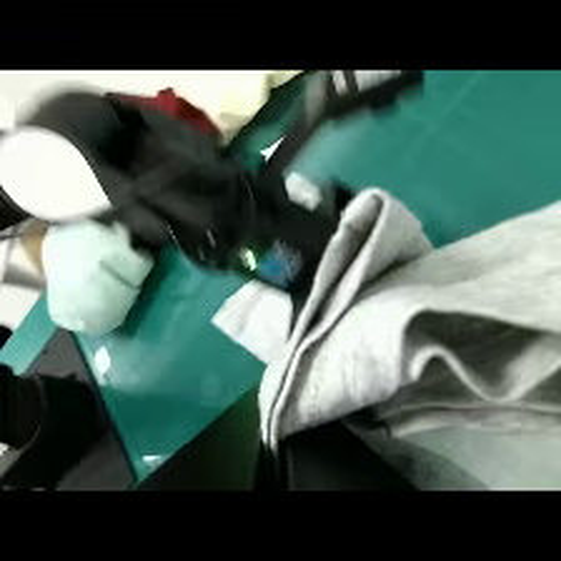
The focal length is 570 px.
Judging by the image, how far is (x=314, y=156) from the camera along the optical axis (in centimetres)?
56.0

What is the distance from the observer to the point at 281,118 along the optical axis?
1.989 ft

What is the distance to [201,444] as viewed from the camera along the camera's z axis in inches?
4.78

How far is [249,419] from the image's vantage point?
0.450 feet

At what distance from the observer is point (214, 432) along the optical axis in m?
0.129

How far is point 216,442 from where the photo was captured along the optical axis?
123mm

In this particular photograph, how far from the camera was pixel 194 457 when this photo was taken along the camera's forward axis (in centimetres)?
11.7

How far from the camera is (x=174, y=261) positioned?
2.165 ft

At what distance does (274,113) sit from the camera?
614 mm
